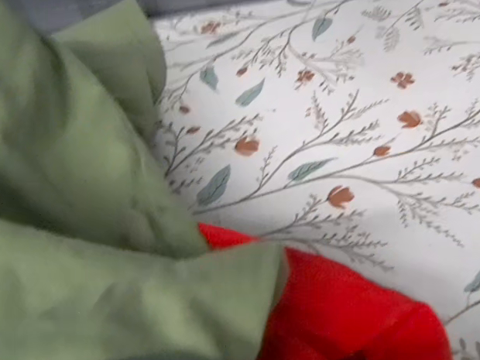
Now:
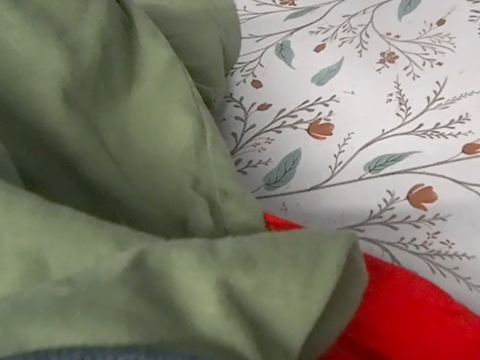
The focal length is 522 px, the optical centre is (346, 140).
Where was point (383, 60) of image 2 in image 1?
[300, 78]
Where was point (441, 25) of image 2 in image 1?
[351, 42]
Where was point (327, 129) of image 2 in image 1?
[253, 145]
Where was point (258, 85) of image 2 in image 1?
[185, 110]
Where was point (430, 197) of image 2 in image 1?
[347, 196]
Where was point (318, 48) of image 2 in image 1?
[240, 71]
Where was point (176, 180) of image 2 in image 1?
[115, 203]
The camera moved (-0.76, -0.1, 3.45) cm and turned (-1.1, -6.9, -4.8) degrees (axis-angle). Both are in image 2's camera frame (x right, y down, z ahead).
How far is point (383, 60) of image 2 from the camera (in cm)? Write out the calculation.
Match in image 1: (300, 78)
Lens distortion: small
With the camera's turn undone = (300, 78) rotated by (1.1, 6.9, 4.8) degrees = (369, 67)
Shift in x = 369 - 383 = -14 px
Pixels from centre = 369 - 346 = 23 px
Depth = (focal length · move right - pixels from centre · move ahead) / shift = (522 · (-0.76) - 23 · 3.45) / (-14) = (-396.72 - 79.35) / (-14) = -476.07 / (-14) = 34.0 cm
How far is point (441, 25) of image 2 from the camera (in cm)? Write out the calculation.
Match in image 1: (351, 42)
Lens distortion: small, but non-square pixels can throw off triangulation
Depth ≈ 36.5 cm
